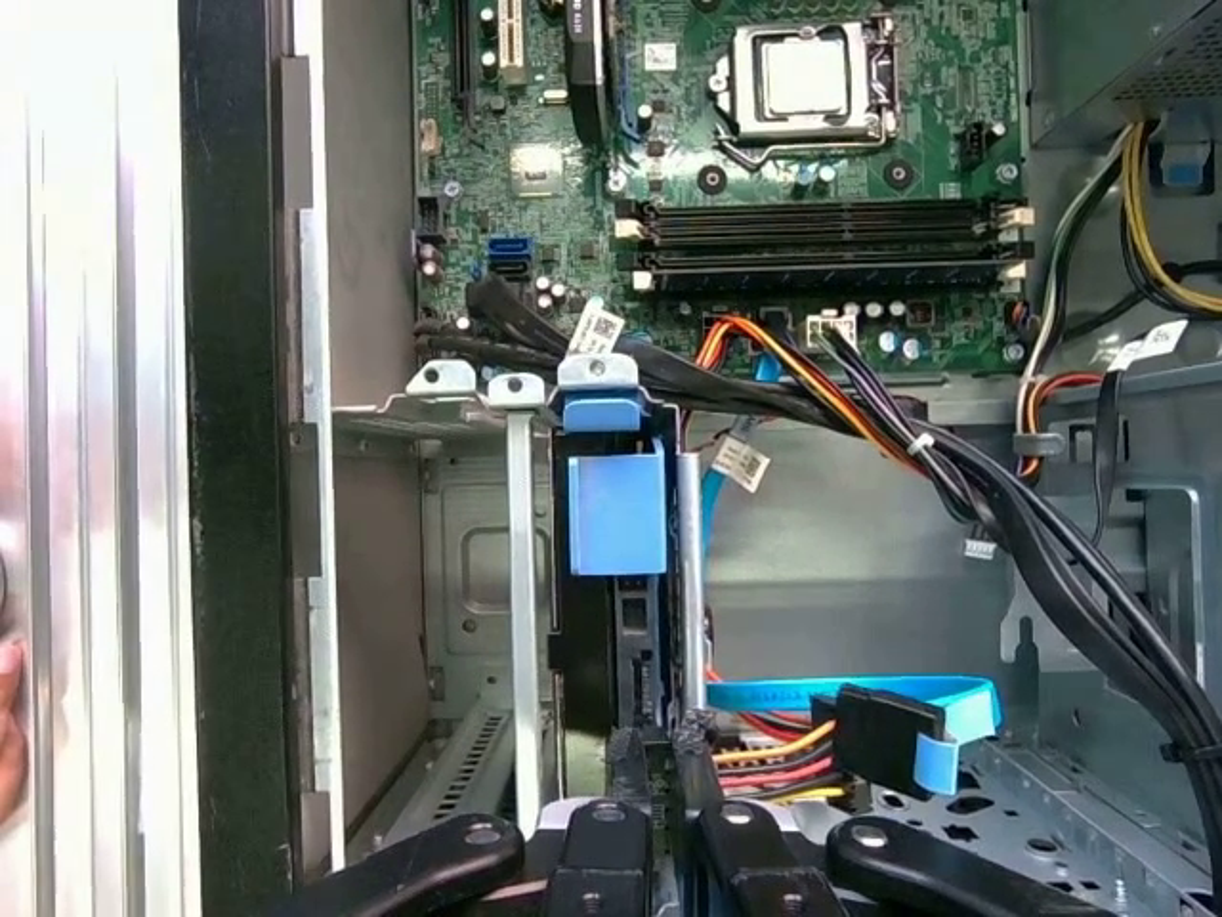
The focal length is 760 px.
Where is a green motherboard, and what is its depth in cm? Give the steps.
Location: (503, 163)
Opposite edges: (419, 186), (1022, 186)
Apparent size = 1022 - 419 = 603 px
True size ≈ 24.4 cm
Distance from the camera = focal length × true size / apparent size = 760 × 24.4 / 603 = 30.8 cm
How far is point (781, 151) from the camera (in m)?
0.30
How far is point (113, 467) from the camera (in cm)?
33.0
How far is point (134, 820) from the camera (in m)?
0.33
